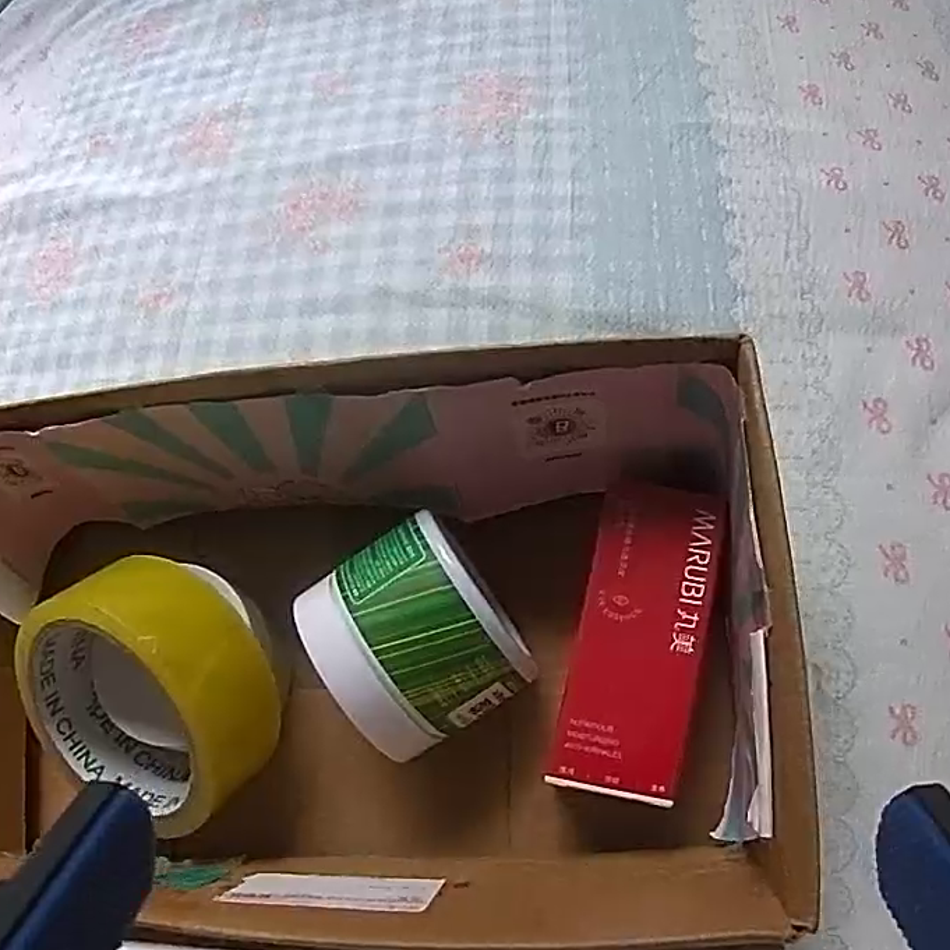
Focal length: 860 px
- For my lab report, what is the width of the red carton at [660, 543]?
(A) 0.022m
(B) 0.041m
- (B)
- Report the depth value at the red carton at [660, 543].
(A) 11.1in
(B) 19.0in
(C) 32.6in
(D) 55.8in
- (A)
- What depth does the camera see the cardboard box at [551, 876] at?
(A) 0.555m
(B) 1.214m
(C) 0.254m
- (C)
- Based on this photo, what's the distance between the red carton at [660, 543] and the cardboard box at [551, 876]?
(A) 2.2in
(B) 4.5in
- (B)
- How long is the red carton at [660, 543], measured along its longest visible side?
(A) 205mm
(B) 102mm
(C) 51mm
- (B)
